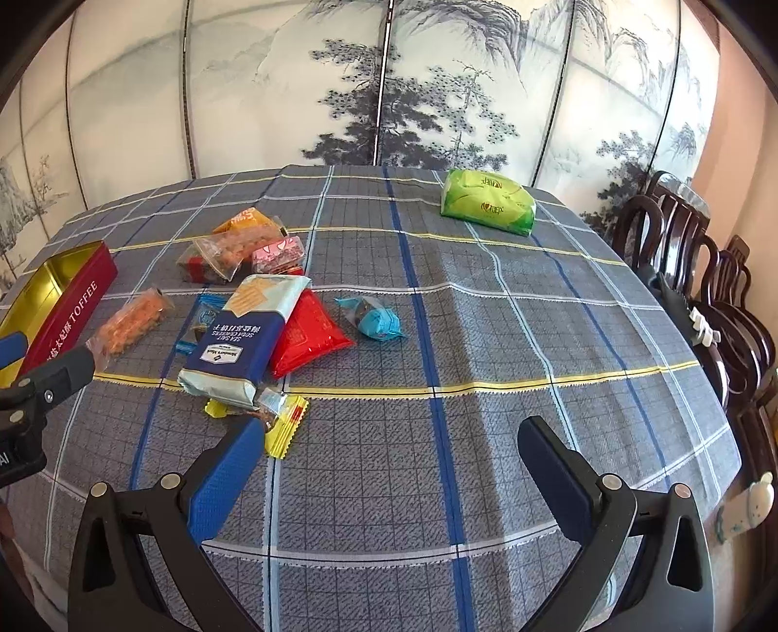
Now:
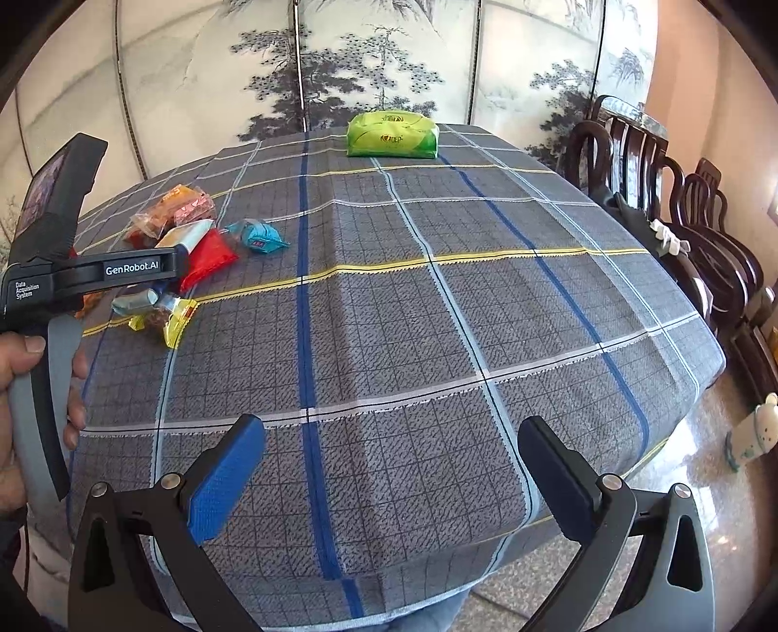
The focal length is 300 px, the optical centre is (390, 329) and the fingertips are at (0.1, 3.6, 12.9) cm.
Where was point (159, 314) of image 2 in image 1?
[260, 415]
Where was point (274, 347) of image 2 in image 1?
[415, 477]
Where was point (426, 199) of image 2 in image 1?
[534, 296]
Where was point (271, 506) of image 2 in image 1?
out of view
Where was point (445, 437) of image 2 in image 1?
[564, 560]
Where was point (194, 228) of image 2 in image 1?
[290, 289]
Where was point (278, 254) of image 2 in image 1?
[396, 346]
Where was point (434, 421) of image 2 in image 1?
[558, 548]
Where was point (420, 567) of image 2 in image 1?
out of view
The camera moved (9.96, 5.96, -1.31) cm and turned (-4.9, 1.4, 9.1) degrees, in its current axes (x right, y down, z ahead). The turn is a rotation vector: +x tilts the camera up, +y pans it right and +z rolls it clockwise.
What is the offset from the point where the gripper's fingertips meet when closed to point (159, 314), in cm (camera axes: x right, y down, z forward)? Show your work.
Same point in image 1: (260, 415)
Lens distortion: too large to triangulate
Estimated depth ≈ 17.5 cm
Right of the camera ≈ -17.2 cm
Down from the camera ≈ -1.1 cm
From the fingertips = (right, down, depth) - fingertips = (-17.2, -1.1, 17.5) - (0.1, 3.6, 12.9) = (-17.3, -4.7, 4.6) cm
Between the fingers? no
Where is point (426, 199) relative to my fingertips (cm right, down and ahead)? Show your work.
Same point in image 1: (534, 296)
Lens distortion: too large to triangulate
Estimated depth ≈ 31.2 cm
Right of the camera ≈ 4.1 cm
Down from the camera ≈ -14.6 cm
From the fingertips = (right, down, depth) - fingertips = (4.1, -14.6, 31.2) - (0.1, 3.6, 12.9) = (4.0, -18.2, 18.3) cm
Between the fingers? no
